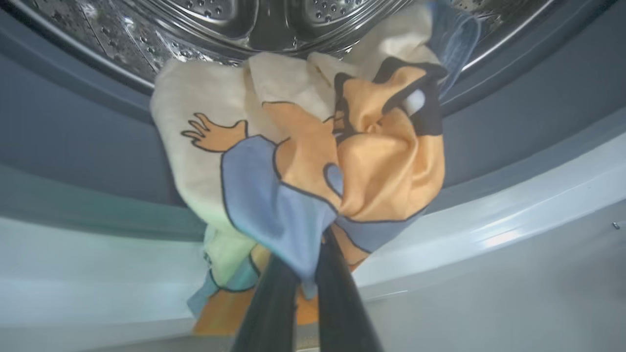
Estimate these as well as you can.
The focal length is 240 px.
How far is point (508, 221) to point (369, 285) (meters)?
Roughly 0.113 m.
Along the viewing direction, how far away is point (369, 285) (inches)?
Roughly 7.5 in.
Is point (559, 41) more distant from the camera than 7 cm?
yes
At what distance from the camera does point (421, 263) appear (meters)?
About 0.191 m from the camera.
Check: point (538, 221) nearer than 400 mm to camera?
yes
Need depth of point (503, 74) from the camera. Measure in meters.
The camera is 0.146 m from point (503, 74).
